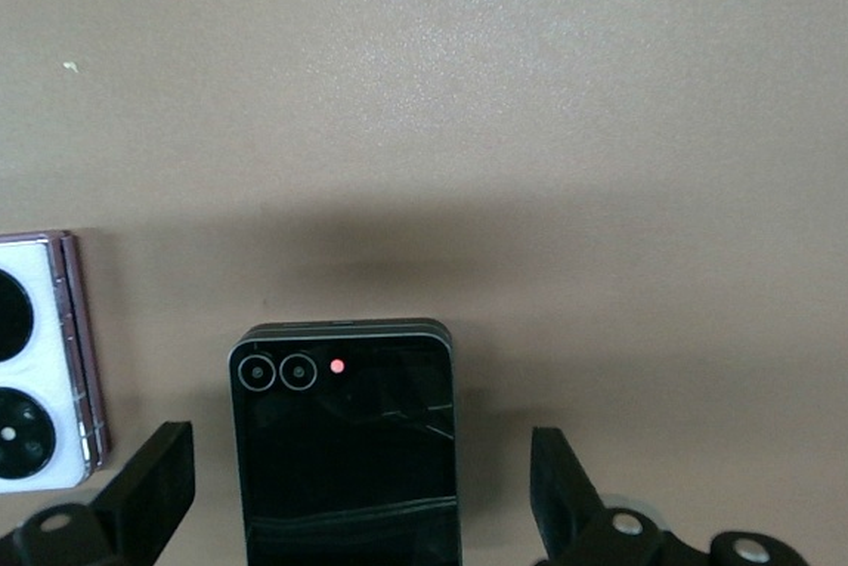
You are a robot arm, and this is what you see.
the lavender-white phone near (5, 364) ahead of fingertips along the tool axis ... 2 cm
hand-cam up/down offset from the tool axis to the black flip phone near (346, 445) ... down by 1 cm
the black flip phone near (346, 445) depth (from camera) ... 18 cm
